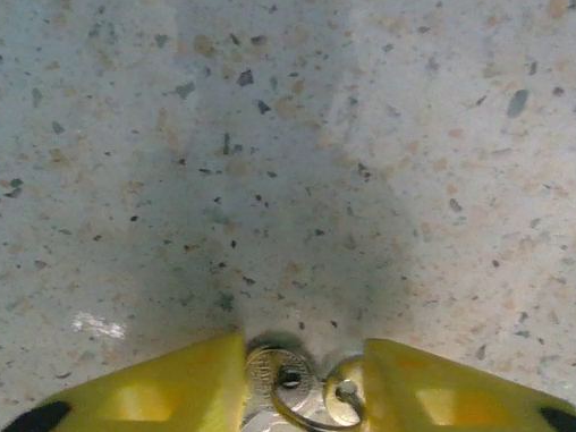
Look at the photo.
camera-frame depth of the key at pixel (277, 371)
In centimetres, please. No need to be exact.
10 centimetres
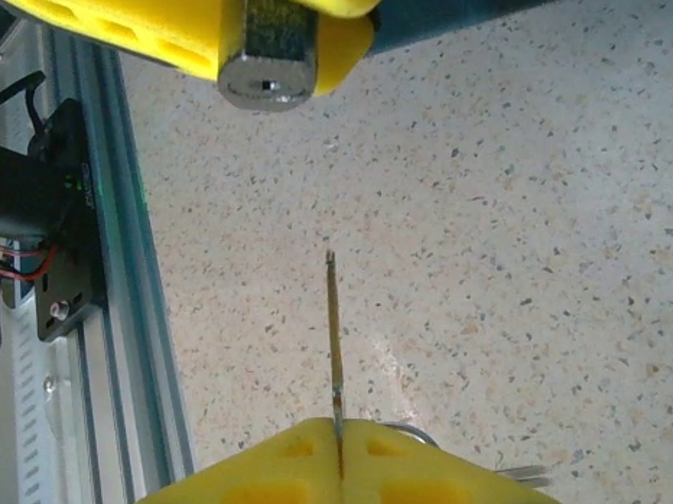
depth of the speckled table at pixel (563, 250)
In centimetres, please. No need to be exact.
21 centimetres
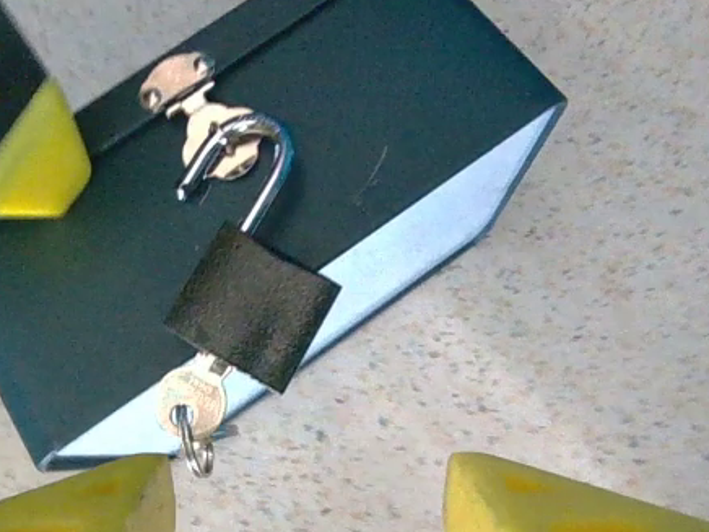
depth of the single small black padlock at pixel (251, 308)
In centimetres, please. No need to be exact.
14 centimetres
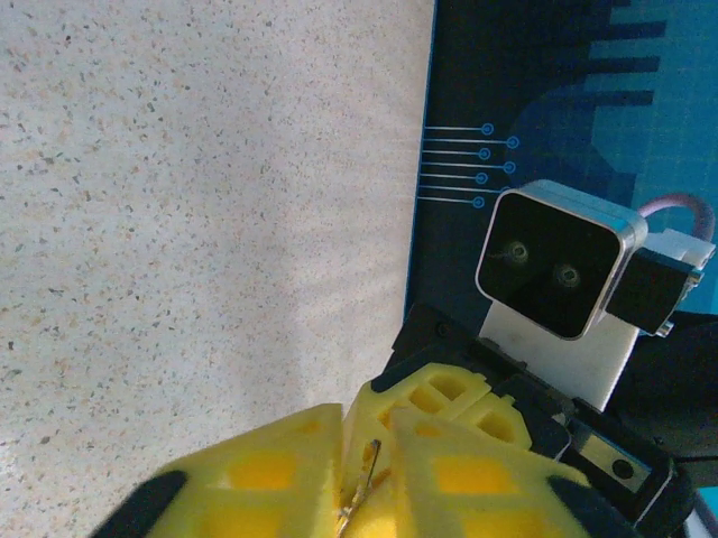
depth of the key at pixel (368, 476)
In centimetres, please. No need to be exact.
10 centimetres
